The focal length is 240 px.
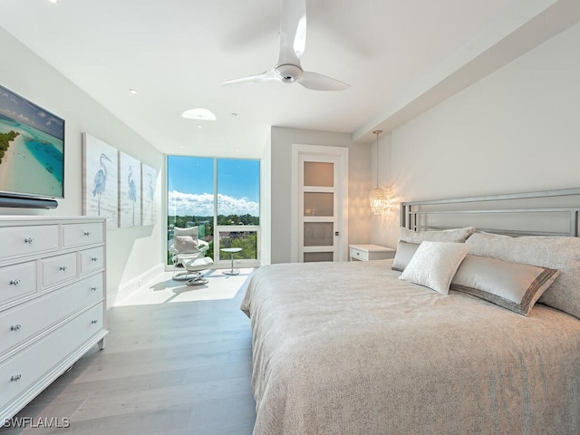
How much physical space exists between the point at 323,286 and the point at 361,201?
2.58 meters

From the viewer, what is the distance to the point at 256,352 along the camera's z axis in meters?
1.34

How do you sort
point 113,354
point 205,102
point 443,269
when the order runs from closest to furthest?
point 443,269 < point 113,354 < point 205,102

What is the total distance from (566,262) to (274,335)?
161 centimetres

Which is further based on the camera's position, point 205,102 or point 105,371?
point 205,102

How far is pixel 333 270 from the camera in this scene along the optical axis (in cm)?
221

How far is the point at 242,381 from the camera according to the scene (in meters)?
1.77

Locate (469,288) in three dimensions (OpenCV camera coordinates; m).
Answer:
(1.15, 0.45, 1.52)

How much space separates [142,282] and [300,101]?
3.84 m

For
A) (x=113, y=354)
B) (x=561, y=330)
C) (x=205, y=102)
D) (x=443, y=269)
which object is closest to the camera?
(x=561, y=330)

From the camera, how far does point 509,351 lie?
1.03m

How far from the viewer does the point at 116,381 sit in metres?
1.76

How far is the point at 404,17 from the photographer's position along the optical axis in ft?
5.38

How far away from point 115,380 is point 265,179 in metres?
3.43

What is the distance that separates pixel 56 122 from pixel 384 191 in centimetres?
375

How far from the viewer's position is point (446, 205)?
2.57 meters

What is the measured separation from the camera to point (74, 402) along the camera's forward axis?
5.13 feet

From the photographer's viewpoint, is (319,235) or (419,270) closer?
(419,270)

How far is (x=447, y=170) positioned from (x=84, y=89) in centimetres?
400

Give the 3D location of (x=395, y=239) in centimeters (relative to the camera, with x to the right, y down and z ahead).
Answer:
(150, 32, 338)

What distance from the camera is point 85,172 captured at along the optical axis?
262 centimetres

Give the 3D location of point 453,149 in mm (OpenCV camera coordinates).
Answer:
(1693, -708, 2467)

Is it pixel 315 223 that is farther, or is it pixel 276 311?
pixel 315 223
